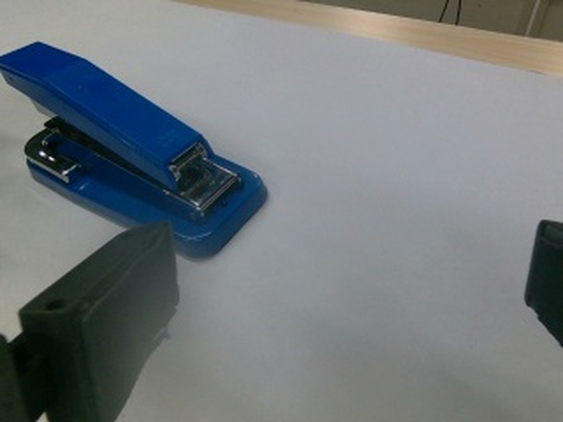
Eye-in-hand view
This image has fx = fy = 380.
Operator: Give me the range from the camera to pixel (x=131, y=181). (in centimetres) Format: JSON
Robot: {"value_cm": 18.0}
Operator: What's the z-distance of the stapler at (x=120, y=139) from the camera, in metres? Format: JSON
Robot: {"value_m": 0.162}
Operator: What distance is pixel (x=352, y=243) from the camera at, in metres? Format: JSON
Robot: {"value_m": 0.159}
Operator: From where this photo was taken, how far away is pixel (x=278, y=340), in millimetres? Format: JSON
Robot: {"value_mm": 135}
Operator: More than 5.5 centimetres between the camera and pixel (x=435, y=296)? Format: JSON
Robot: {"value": true}
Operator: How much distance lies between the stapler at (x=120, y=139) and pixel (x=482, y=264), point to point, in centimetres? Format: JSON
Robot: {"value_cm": 15.4}
